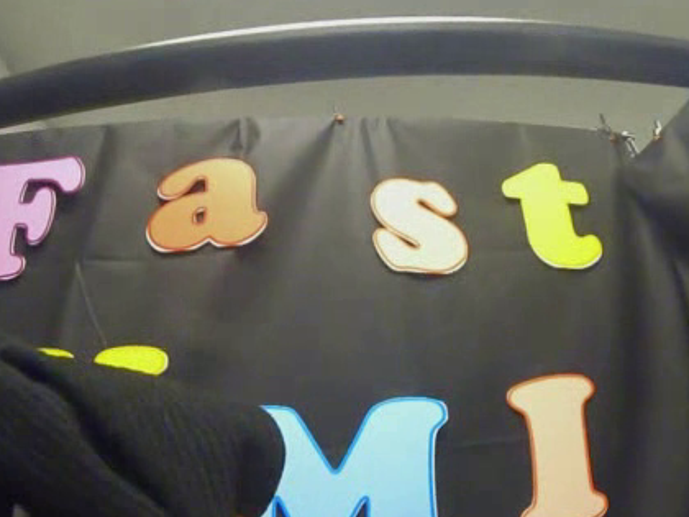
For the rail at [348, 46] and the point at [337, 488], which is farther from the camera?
the point at [337, 488]
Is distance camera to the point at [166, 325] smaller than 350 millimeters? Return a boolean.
false
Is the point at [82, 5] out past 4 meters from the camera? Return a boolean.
false
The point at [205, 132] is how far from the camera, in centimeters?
108.8 centimeters
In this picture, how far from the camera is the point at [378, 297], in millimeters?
873 millimeters
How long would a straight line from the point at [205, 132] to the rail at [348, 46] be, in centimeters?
103.8 centimeters
